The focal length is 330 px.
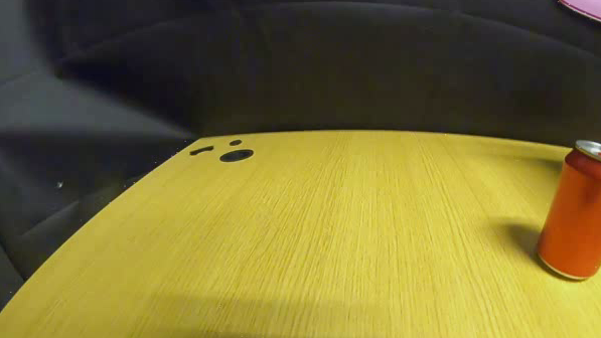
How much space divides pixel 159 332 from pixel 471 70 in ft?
1.797

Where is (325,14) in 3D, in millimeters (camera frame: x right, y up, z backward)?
(28, 273, -440)

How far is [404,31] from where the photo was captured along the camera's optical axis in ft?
1.427

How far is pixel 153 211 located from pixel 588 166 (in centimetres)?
42.1

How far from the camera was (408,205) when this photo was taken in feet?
1.023

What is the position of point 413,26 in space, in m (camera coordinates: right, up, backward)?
(0.155, 0.258, -0.428)

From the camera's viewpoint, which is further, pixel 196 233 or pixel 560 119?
pixel 560 119

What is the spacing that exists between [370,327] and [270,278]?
0.286 feet

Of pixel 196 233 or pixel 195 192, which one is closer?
pixel 196 233

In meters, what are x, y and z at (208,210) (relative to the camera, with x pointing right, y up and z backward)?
(-0.099, -0.047, -0.336)

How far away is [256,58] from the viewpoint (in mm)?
497

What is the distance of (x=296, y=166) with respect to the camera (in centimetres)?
43.1

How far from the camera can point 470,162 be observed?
0.420m

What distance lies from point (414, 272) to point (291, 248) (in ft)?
0.335

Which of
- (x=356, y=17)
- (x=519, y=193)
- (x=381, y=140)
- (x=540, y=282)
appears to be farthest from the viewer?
(x=381, y=140)

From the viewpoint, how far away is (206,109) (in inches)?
22.18

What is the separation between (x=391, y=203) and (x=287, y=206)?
0.106m

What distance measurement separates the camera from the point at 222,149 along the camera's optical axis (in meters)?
0.540

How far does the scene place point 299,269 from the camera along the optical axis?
23.1 cm

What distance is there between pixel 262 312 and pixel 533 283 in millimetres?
207

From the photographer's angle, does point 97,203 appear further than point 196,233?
Yes

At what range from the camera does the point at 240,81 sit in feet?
1.724

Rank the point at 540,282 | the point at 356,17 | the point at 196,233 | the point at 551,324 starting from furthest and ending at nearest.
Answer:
the point at 356,17 > the point at 196,233 > the point at 540,282 > the point at 551,324
